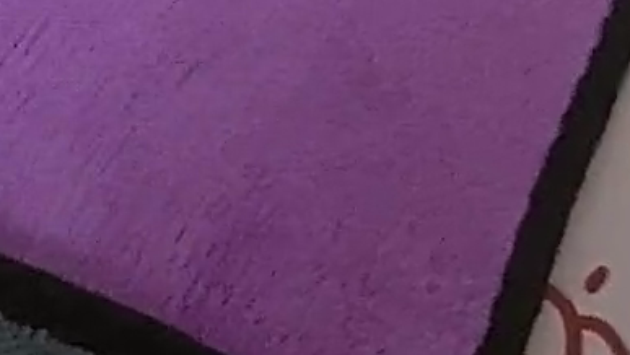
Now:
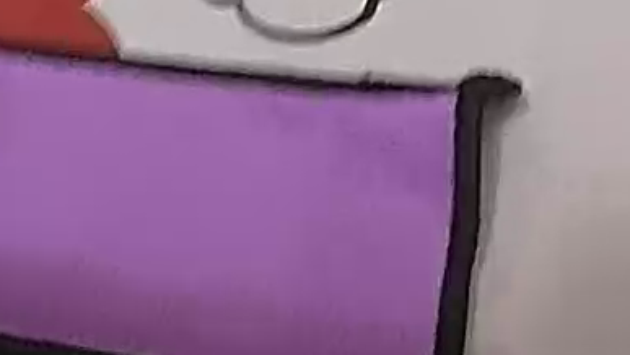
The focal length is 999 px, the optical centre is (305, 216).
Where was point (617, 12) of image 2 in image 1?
out of view
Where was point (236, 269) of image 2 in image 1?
out of view
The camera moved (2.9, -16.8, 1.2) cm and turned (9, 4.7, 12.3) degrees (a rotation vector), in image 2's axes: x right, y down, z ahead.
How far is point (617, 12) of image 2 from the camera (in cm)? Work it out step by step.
Same point in image 1: out of view, so can't triangulate
Depth by eye ≈ 33.1 cm
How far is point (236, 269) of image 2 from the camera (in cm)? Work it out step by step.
Same point in image 1: out of view, so can't triangulate
Depth by eye ≈ 26.4 cm
